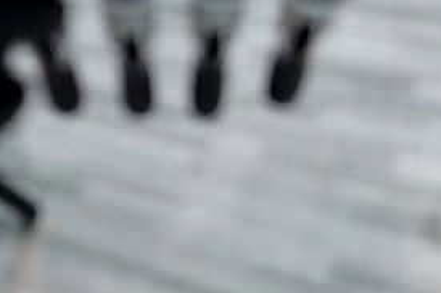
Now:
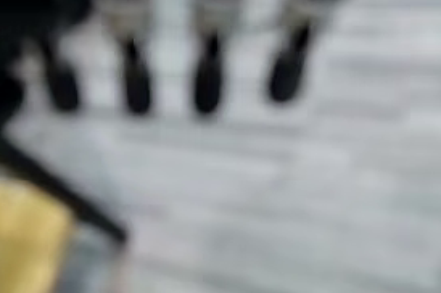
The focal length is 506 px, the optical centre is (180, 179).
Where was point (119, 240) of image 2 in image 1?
[29, 217]
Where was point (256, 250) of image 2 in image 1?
[163, 236]
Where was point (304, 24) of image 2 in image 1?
on the gripper
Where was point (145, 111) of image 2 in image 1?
on the gripper
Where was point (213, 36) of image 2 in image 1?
on the gripper
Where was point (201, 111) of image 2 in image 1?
on the gripper
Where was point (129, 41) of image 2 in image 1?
on the gripper
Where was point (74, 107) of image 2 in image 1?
on the gripper
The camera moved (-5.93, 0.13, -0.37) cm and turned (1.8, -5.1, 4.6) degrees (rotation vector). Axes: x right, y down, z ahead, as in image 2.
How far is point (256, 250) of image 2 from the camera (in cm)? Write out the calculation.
In image 1: (163, 236)
Lens distortion: small
Without the rotation = (163, 236) rotated by (-1.8, 5.1, -4.6) degrees = (213, 252)
Shift in x = 213 - 256 = -43 px
Pixels from centre = 213 - 180 = 33 px
Depth = (focal length · move right - pixels from centre · move ahead) / shift = (506 · (-5.93) - 33 · (-0.37)) / (-43) = (-3000.58 - (-12.21)) / (-43) = -2988.37 / (-43) = 69.5 cm
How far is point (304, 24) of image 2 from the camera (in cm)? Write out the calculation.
In image 1: it moves with the camera, so can't triangulate
Depth ≈ 11.8 cm
